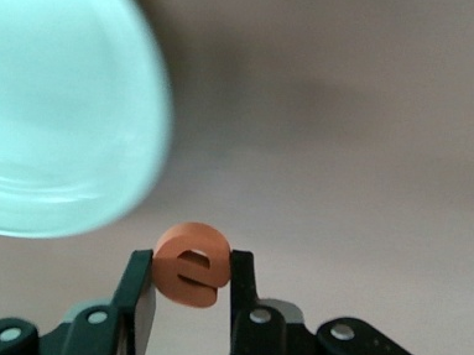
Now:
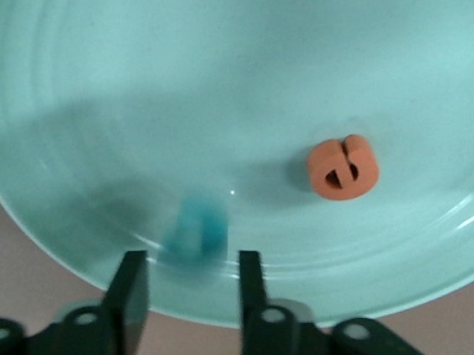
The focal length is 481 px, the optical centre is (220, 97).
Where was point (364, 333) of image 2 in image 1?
on the gripper
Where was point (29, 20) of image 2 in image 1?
out of view
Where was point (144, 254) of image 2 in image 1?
on the gripper
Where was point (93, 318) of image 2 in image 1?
on the gripper
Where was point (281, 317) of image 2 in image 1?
on the gripper
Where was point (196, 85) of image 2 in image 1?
out of view
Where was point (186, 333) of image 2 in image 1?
out of view
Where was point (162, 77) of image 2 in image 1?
out of view
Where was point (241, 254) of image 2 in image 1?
on the gripper
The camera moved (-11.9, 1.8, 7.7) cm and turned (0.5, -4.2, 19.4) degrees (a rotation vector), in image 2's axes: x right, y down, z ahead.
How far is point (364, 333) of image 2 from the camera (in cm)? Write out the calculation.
Match in image 1: it moves with the camera, so can't triangulate
Estimated depth ≈ 10.7 cm
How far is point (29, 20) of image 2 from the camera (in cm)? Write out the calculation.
Match in image 1: out of view, so can't triangulate
Estimated depth ≈ 13.7 cm
